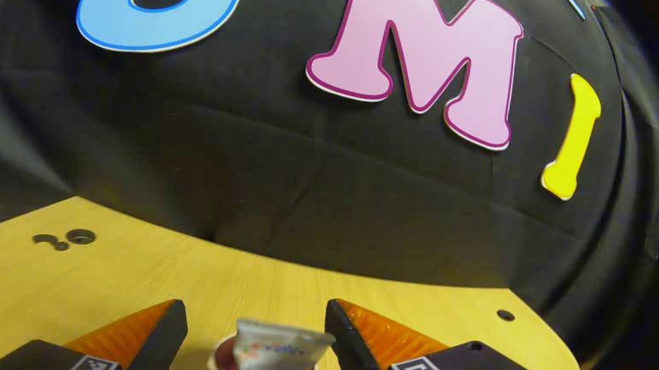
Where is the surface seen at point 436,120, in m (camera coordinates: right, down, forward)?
(0.167, -0.106, 0.384)

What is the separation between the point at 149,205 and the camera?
0.412 m

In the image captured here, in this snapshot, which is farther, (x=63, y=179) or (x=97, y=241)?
(x=63, y=179)

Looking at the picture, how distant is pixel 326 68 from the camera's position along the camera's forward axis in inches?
13.26

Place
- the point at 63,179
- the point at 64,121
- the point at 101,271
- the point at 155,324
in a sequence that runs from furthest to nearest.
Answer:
the point at 63,179, the point at 64,121, the point at 101,271, the point at 155,324

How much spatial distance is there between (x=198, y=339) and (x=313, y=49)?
42.9cm

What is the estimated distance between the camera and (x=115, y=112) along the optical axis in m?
0.322

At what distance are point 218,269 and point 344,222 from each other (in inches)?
8.60

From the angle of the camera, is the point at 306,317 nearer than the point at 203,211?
Yes

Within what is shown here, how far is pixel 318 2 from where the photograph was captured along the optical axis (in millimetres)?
296

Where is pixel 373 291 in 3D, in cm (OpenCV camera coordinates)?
(8.8, 21.3, 45.8)

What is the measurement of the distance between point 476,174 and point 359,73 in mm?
270

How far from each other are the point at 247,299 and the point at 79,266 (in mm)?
247

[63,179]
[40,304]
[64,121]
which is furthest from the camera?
[63,179]

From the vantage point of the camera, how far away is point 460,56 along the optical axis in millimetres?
345

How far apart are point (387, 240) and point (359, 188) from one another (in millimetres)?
128

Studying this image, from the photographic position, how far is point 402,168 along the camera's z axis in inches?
16.21

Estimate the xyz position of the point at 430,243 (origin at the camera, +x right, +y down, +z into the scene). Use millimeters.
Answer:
(190, 118, 476)

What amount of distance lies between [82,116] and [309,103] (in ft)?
1.267

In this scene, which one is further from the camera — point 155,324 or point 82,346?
point 155,324

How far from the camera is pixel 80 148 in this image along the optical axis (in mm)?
338

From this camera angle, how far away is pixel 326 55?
33.0 cm

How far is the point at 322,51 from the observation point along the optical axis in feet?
1.075
